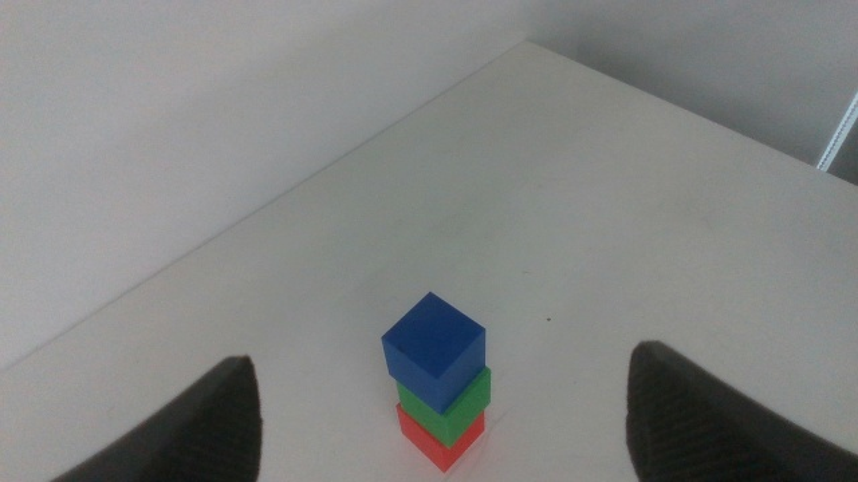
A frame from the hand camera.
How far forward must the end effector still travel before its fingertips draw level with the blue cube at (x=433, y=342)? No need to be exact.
23 centimeters.

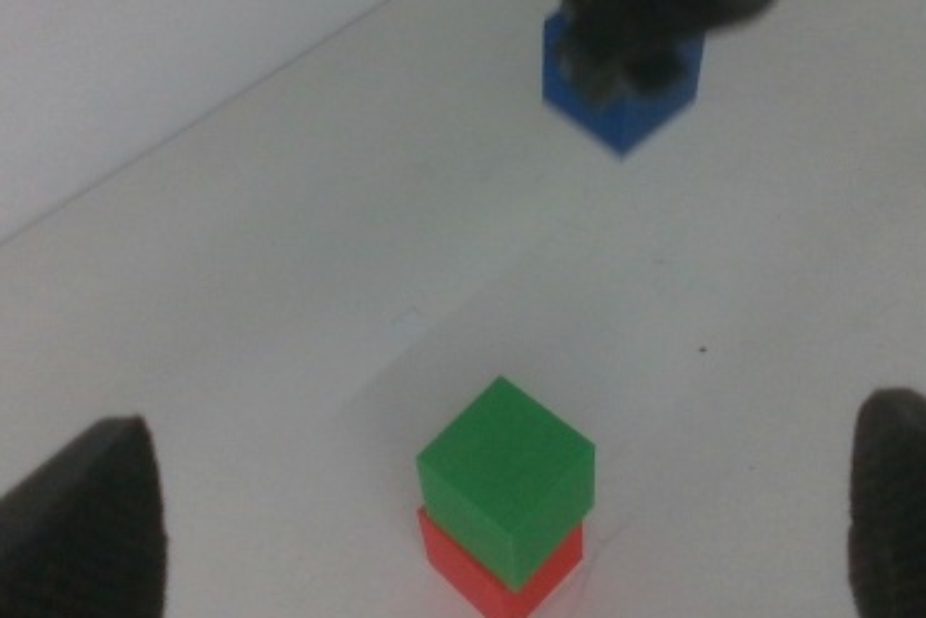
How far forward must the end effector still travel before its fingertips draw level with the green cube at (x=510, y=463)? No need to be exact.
26 centimeters.

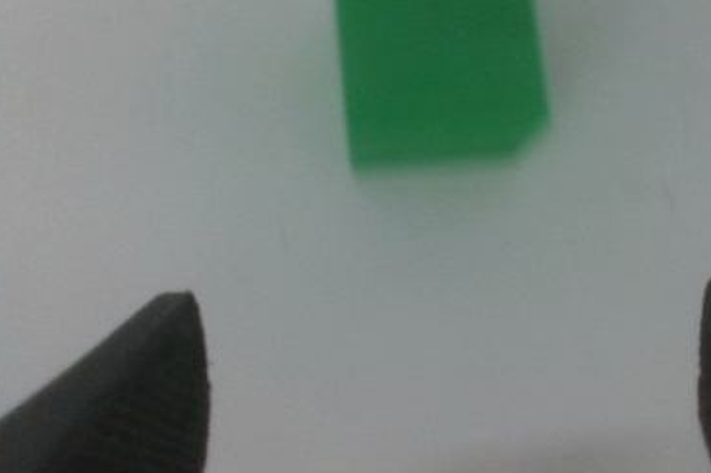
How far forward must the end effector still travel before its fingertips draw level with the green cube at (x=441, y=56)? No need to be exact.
11 centimeters.

